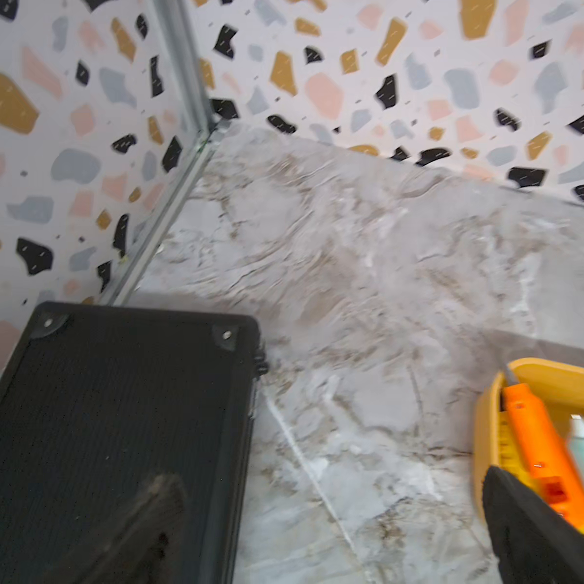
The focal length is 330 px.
Q: With respect to the gripper, is the orange gun located on the left or on the right? Format: JSON
A: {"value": "right"}
Q: How far must the end effector move forward until its tips are level with the black case at (x=123, y=400)? In inches, please. Format: JSON
A: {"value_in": 5.6}
Q: Robot, how far forward along the tool axis is the orange gun from your fingertips? In inches, please. Format: JSON
A: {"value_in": 4.6}
